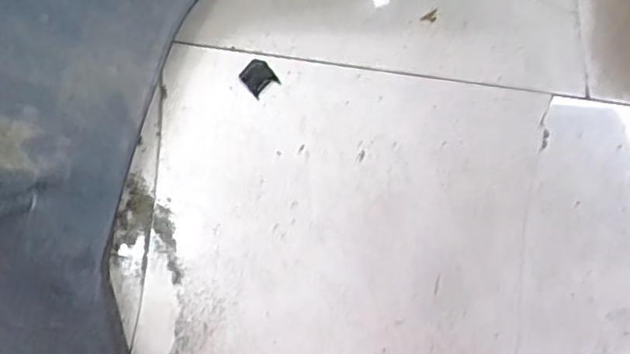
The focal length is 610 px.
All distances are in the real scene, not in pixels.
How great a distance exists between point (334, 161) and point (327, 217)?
0.113ft

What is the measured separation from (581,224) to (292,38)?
221 millimetres

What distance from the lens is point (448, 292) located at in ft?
1.262

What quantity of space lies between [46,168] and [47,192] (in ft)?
0.041

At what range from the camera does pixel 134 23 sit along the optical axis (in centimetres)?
31.3

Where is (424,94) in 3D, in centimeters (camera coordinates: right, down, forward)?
(6.7, -5.0, 37.4)

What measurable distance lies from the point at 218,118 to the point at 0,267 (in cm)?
14.3

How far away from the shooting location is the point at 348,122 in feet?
1.207

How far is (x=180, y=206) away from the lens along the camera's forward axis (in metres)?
0.357

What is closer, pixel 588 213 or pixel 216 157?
pixel 216 157

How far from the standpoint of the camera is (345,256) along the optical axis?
0.374 metres

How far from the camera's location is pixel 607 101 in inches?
15.54

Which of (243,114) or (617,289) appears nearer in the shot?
(243,114)

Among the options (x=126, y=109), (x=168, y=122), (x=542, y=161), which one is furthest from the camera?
(x=542, y=161)

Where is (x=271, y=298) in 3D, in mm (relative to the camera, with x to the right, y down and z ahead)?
(-27, 74, 371)

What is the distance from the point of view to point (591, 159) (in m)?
0.391

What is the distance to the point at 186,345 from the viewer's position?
0.365m

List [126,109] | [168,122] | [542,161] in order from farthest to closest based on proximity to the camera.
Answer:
[542,161] → [168,122] → [126,109]

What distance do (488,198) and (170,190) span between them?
0.639ft

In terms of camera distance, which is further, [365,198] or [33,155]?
[365,198]

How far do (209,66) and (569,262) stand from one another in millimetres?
260

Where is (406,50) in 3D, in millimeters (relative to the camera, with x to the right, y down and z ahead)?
(56, -77, 372)

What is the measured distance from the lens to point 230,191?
36.1 cm
